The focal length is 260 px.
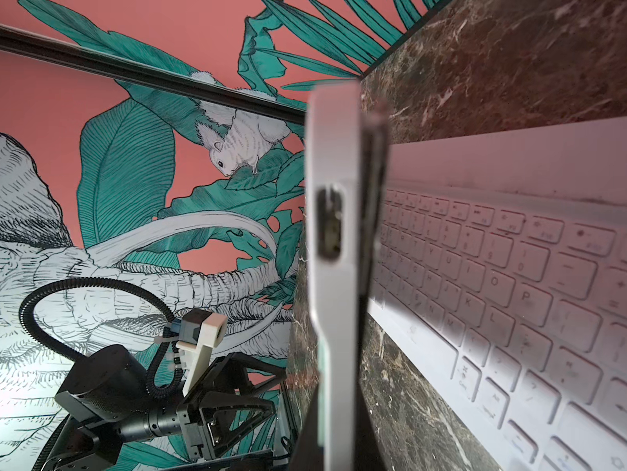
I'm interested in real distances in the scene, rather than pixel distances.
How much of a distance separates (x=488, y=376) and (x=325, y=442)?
4.71 inches

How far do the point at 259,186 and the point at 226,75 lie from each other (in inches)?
10.05

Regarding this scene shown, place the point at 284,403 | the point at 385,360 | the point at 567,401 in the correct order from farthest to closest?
the point at 284,403
the point at 385,360
the point at 567,401

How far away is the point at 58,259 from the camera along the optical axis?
0.66 meters

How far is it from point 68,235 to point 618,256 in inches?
34.84

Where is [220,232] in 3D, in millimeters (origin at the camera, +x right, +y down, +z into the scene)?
(-253, -7, 746)

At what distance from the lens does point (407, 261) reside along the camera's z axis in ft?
0.66

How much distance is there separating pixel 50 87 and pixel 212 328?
670mm

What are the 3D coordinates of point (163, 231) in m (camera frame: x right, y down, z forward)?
(-0.381, -0.008, 0.710)

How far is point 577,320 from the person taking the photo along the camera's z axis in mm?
95

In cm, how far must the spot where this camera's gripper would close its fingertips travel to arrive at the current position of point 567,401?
9.4

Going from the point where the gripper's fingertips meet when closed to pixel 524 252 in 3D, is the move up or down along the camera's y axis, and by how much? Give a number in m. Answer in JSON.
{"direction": "up", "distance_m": 0.045}

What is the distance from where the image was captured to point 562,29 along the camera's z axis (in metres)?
0.15

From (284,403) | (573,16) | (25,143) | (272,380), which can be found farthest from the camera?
(284,403)

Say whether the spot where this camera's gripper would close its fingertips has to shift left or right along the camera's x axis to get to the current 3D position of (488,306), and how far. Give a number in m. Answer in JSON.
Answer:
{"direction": "right", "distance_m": 0.084}

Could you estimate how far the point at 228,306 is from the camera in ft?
2.54

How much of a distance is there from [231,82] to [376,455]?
0.73 meters

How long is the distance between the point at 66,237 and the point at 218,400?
60.9cm

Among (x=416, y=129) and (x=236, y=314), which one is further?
(x=236, y=314)

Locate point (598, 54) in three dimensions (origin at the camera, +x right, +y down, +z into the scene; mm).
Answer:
(156, -92, 134)

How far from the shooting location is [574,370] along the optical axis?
95 mm

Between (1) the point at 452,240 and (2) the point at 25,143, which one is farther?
(2) the point at 25,143

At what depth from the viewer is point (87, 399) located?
0.29m

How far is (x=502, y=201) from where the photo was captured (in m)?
0.13

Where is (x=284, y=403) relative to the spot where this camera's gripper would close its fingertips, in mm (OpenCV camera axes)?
(-90, 405, 677)

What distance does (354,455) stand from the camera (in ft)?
0.19

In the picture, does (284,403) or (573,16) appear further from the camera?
(284,403)
